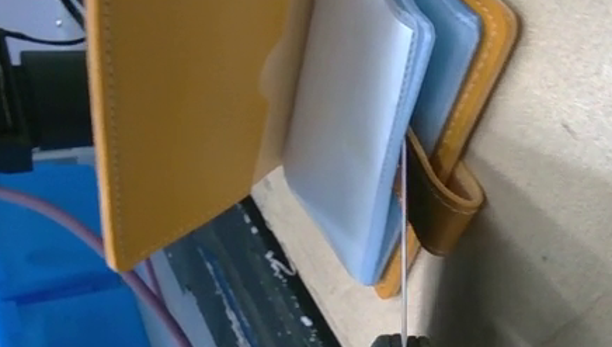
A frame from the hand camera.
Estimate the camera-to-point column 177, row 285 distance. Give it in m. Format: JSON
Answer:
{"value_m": 0.433}
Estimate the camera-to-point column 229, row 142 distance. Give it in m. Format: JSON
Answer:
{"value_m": 0.195}
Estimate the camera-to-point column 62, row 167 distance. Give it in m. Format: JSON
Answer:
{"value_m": 0.597}
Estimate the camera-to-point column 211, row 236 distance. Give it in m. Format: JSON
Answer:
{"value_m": 0.358}
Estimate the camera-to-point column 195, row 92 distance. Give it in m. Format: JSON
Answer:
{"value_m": 0.171}
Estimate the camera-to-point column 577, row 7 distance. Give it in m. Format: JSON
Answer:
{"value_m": 0.122}
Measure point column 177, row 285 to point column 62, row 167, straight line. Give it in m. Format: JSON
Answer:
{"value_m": 0.223}
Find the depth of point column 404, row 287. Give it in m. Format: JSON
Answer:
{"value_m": 0.175}
